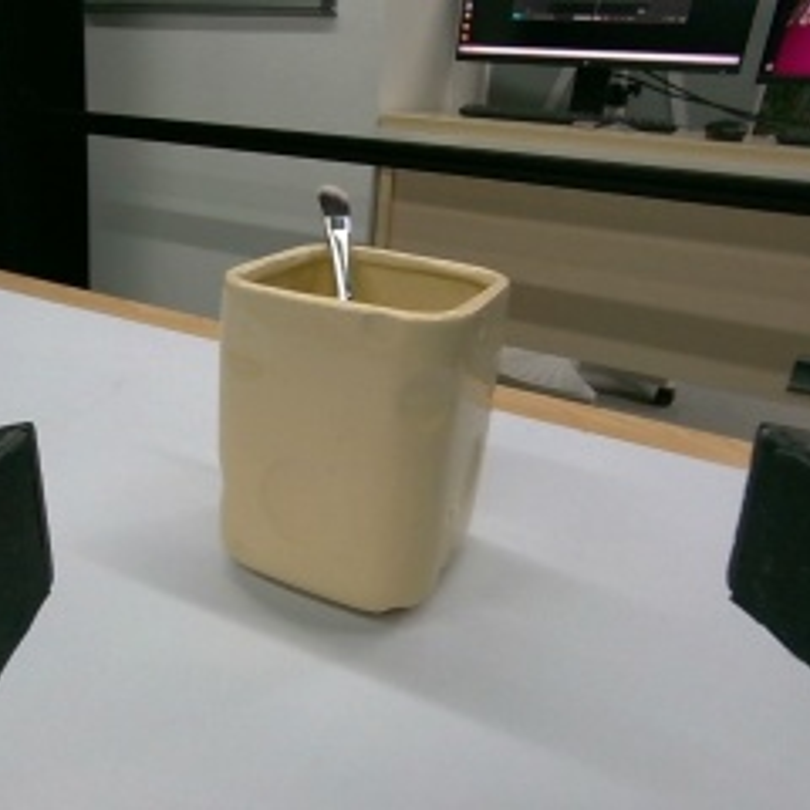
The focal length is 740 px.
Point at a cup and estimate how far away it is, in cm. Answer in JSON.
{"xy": [362, 420], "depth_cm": 21.5}
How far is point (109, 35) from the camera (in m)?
1.644
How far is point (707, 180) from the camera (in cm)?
94.5
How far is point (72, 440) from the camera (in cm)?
35.6
